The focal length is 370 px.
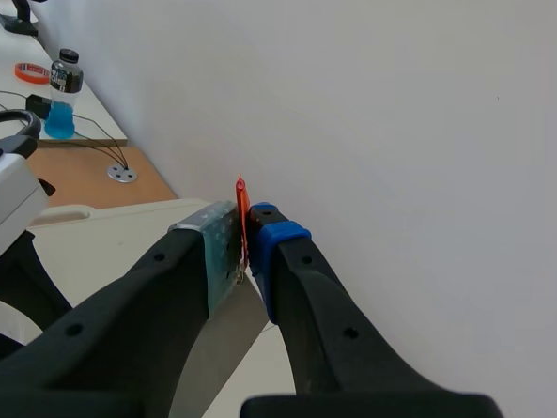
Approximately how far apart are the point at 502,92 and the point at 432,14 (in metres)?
0.15

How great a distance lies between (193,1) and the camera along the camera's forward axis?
0.82 meters

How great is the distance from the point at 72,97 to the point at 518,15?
3.018 ft

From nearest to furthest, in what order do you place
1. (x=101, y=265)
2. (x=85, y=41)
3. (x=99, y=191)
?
(x=101, y=265)
(x=99, y=191)
(x=85, y=41)

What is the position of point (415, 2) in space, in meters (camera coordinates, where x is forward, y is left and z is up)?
(0.518, -0.196, 0.295)

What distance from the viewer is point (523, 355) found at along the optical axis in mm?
500

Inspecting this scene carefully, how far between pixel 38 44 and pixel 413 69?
1.31 metres

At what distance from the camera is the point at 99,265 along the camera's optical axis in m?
0.47

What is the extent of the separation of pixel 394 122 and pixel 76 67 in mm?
743

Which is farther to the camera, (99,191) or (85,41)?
(85,41)

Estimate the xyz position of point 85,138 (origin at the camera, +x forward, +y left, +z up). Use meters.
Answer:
(0.980, 0.517, 0.189)

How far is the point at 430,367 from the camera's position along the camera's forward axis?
0.58 metres

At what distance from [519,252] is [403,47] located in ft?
1.09

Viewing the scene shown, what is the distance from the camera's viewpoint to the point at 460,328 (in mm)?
547

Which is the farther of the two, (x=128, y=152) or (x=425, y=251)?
(x=128, y=152)

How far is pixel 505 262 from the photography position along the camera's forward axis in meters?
0.50

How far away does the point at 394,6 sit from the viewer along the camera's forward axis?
537 mm

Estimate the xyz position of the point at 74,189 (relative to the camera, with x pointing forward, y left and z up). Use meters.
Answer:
(0.840, 0.468, 0.045)

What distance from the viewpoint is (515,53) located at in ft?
1.48

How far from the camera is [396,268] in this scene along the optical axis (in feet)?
1.97

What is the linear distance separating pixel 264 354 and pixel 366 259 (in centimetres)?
25.5

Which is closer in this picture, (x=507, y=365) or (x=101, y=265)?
(x=101, y=265)

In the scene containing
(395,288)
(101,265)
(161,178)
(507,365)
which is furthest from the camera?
(161,178)
